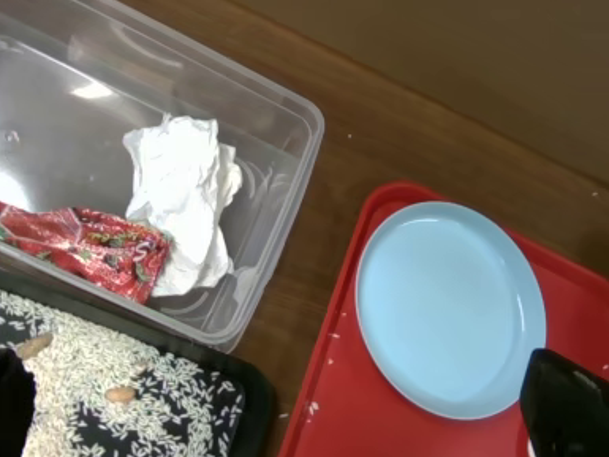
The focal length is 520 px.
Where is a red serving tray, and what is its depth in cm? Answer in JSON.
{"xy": [601, 323], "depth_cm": 49.8}
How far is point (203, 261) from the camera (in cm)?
39.0
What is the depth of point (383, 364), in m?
0.422
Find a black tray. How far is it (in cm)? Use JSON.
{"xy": [230, 392], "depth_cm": 39.0}
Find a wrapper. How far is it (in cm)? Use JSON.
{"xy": [79, 244], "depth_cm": 37.8}
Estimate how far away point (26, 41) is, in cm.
44.2
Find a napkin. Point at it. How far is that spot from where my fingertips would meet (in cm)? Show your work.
Where the fingertips would meet: pixel (271, 376), depth ~ 9.5 cm
Napkin: pixel (181, 185), depth ~ 39.0 cm
Forward = object depth - fingertip depth = 39.0 - 9.5 = 29.5 cm
Right of the fingertips ~ -7.2 cm
Down from the fingertips ~ -4.0 cm
Distance = sqrt(forward**2 + right**2 + down**2) = sqrt(29.5**2 + (-7.2)**2 + (-4.0)**2) = 30.6 cm
